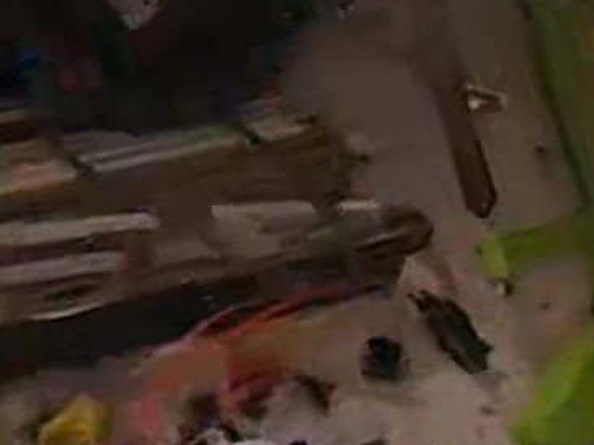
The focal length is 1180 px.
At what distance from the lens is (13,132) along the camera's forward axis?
629 millimetres

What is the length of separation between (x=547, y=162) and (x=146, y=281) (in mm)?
219

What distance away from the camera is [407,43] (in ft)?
2.03

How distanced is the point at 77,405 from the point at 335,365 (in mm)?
131

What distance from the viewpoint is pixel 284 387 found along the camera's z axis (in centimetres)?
59.6

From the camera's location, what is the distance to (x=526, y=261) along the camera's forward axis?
615 mm

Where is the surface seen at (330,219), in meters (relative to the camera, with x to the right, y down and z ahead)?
(0.017, -0.002, 0.616)

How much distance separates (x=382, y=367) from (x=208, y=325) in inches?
3.62

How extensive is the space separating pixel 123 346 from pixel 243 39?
0.17m

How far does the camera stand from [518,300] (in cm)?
61.4

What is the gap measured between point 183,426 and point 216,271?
0.264 ft

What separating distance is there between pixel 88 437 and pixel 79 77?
19.3 centimetres

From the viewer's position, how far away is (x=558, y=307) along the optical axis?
2.004 ft

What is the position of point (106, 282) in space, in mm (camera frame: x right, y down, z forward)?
(-96, 31, 594)

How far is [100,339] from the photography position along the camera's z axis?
0.58 metres

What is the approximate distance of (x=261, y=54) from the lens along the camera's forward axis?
62.6 cm

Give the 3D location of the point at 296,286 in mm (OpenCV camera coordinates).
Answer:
(-1, 33, 609)

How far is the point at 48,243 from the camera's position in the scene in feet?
1.96
